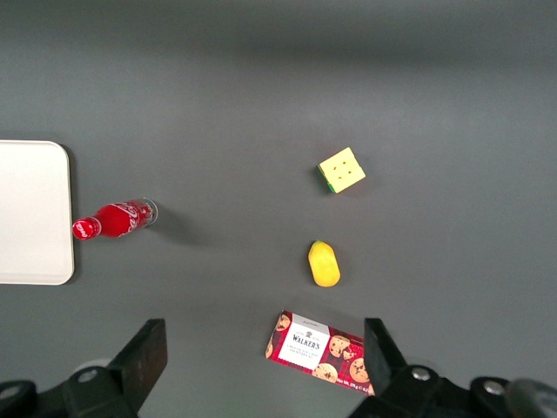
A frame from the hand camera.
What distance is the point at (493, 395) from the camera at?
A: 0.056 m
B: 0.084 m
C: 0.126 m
B
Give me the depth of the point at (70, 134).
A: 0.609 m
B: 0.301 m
A
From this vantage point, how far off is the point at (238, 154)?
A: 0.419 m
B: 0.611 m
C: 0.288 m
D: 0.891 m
B
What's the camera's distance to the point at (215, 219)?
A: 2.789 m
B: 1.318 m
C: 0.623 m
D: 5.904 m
C
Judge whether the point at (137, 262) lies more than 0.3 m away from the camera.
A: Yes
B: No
A
